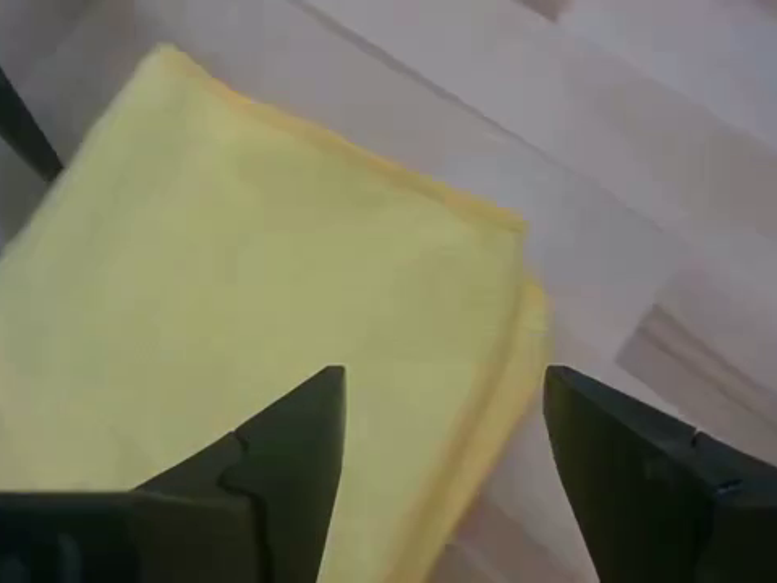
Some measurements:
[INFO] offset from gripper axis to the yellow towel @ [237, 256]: 7 centimeters left and 0 centimeters up.
